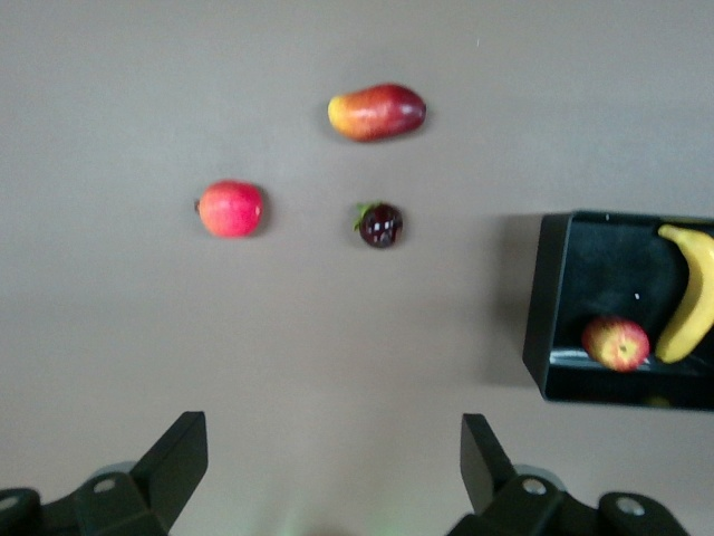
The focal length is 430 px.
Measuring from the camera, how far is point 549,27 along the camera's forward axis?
551mm

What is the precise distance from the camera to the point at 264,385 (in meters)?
0.659

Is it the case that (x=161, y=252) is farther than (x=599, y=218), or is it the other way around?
(x=161, y=252)

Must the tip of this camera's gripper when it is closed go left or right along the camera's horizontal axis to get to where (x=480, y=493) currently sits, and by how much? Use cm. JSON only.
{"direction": "right", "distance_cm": 4.5}

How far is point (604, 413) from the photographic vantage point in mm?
655

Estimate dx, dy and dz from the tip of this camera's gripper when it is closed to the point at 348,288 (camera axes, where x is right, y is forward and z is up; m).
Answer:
(-0.007, 0.461, 0.039)

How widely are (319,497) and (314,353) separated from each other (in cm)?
24.6

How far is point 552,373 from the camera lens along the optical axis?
0.613m

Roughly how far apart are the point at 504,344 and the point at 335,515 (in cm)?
38.9

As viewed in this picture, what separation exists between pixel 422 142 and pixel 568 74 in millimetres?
208

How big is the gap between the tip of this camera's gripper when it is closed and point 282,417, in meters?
0.540

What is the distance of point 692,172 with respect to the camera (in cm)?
58.2

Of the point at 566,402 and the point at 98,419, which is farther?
the point at 98,419

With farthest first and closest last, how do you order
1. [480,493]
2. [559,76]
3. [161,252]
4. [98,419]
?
[98,419]
[161,252]
[559,76]
[480,493]

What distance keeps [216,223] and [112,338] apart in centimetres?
27.6

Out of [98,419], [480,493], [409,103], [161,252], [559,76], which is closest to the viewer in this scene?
[480,493]

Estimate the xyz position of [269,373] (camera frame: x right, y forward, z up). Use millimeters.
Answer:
(-138, 654, -152)

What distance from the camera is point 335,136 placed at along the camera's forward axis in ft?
1.919

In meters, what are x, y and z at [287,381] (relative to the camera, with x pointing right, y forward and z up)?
(-0.111, 0.656, -0.165)

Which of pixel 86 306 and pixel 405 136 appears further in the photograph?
pixel 86 306

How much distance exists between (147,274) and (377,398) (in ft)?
1.270

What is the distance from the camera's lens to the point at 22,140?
598 millimetres

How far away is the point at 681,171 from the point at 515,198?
224 millimetres

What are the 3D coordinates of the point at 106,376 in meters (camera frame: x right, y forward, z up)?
(-0.393, 0.664, -0.161)

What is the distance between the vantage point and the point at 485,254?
61.1 centimetres

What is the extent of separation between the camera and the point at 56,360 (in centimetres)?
66.1

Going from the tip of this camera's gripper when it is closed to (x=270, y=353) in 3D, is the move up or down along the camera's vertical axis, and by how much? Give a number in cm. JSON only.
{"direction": "down", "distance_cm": 5.9}
